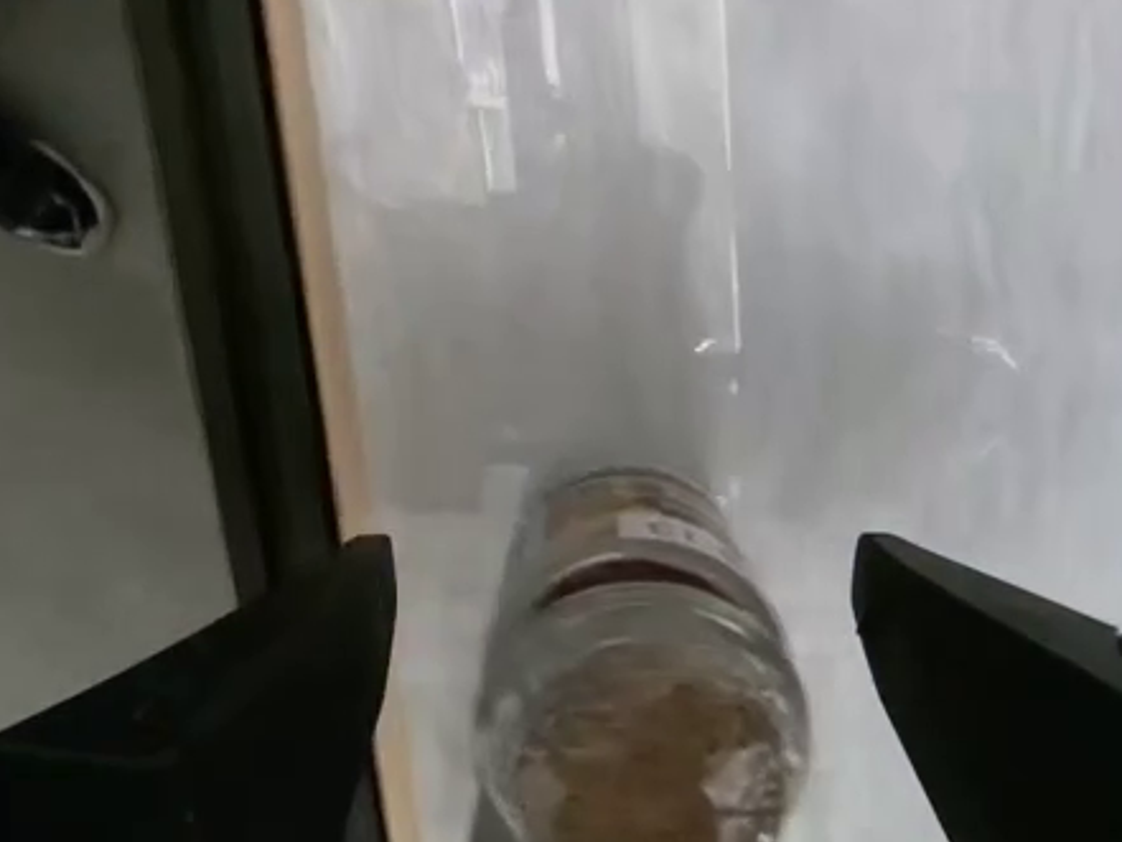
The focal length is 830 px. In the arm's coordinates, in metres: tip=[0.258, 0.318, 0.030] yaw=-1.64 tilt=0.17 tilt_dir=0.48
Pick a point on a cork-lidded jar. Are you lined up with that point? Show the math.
Cork-lidded jar: at (644, 667)
Spot straight below the gripper: (633, 568)
Gap right in the image ≈ 0.001 m
Gap up in the image ≈ -0.004 m
Image right, in the arm's axes = (cos(yaw), sin(yaw)) = (cos(-1.64), sin(-1.64)) = (-0.069, -0.998)
Image up, in the arm's axes = (-sin(yaw), cos(yaw)) = (0.998, -0.069)
Move = gap right * image right + gap up * image up = 0.001 * (-0.069, -0.998) + (-0.004) * (0.998, -0.069) = (-0.004, -0.001) m
Target = tip + move = (0.258, 0.318) + (-0.004, -0.001) = (0.254, 0.317) m
Distance to move = sqrt((-0.004)^2 + (-0.001)^2) = 0.004 m
Lined up (within 0.02 m)? 0.004 < 0.02, so yes
